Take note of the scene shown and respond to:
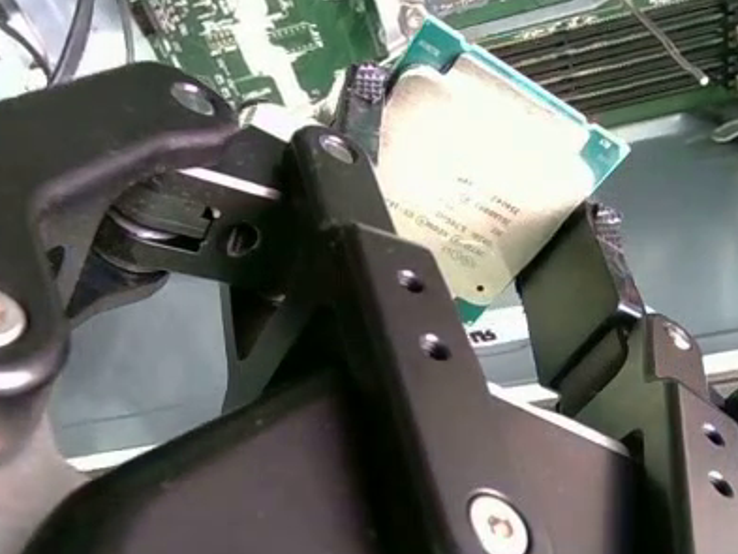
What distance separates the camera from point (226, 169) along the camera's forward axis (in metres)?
0.110

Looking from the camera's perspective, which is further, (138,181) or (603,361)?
(603,361)

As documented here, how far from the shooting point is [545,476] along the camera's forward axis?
85 millimetres

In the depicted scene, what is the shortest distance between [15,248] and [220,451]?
0.088 feet

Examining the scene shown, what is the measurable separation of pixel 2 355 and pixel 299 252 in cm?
5.0

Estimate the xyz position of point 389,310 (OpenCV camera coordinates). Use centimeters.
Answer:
(0.2, 0.4, 8.4)

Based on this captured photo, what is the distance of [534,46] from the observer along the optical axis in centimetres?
29.9

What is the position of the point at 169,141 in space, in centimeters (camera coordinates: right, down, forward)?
(-2.5, -1.7, 9.9)

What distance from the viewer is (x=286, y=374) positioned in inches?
4.00

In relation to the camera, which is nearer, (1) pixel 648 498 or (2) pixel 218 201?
(1) pixel 648 498

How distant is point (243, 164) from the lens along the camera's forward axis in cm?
11.3

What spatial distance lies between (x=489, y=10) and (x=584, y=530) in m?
0.250

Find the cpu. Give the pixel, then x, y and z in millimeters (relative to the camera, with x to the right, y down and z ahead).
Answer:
(481, 181), at (23, -19, 150)

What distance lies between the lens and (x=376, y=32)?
303mm

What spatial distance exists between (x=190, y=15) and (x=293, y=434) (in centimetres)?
26.8

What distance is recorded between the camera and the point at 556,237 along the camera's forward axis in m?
0.157

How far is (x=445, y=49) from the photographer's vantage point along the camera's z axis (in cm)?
13.9

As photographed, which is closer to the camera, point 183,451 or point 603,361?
point 183,451
